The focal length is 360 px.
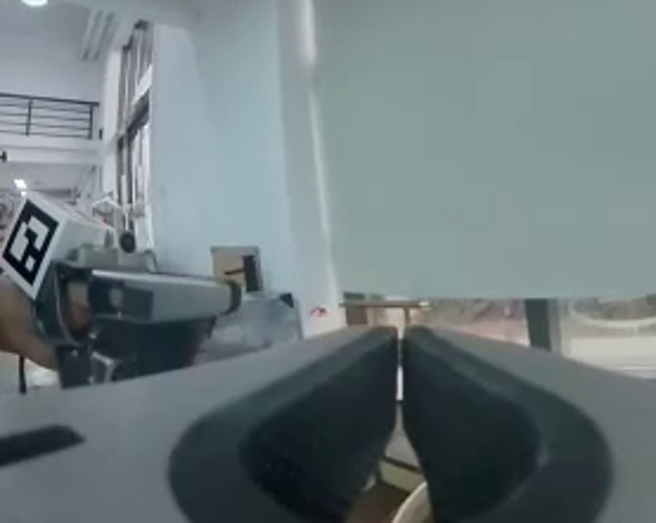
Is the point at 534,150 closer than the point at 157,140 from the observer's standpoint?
Yes

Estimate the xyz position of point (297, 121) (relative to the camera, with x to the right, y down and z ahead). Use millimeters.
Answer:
(-158, -629, 1574)

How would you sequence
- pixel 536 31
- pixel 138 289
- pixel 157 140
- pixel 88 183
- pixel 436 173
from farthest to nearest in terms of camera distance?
pixel 88 183, pixel 157 140, pixel 436 173, pixel 536 31, pixel 138 289

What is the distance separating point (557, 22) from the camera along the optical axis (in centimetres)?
74.8

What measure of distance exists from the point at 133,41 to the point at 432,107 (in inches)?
243.22

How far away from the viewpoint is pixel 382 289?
59.83 inches

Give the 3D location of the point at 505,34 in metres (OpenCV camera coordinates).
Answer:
(0.555, -0.705, 0.880)

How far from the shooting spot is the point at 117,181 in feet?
18.553

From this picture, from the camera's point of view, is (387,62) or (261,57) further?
(261,57)

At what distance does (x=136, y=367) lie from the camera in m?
0.289

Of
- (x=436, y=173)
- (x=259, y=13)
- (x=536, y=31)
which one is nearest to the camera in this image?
(x=536, y=31)

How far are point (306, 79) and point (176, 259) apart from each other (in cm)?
188.6

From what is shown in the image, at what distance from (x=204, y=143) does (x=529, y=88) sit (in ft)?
6.388

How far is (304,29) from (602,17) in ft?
4.556

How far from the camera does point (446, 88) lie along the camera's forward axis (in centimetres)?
109.2

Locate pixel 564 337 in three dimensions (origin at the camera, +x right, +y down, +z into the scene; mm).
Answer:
(802, 312, 1120)

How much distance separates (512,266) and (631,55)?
0.736m

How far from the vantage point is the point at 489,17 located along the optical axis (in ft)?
2.963

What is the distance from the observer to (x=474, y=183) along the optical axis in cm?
109.7

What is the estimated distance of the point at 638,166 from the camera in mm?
708

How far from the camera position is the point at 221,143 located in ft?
6.621

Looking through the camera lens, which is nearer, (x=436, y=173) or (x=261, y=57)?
(x=436, y=173)

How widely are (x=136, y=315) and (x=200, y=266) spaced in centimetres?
231.8
